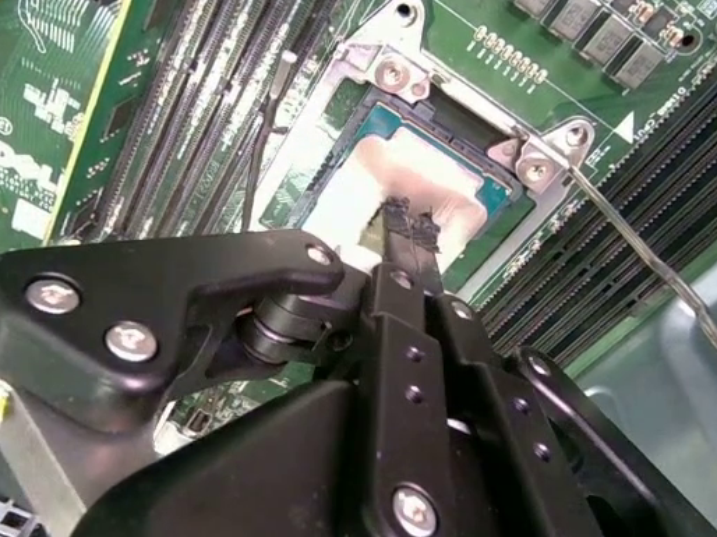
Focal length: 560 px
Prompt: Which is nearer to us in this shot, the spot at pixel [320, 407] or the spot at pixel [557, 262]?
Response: the spot at pixel [320, 407]

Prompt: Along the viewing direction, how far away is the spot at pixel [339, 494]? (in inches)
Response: 2.6 inches

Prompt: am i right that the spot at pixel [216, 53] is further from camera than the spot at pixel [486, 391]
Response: yes

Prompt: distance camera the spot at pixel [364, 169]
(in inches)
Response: 6.0 inches

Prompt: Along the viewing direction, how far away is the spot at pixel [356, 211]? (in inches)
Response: 6.2 inches

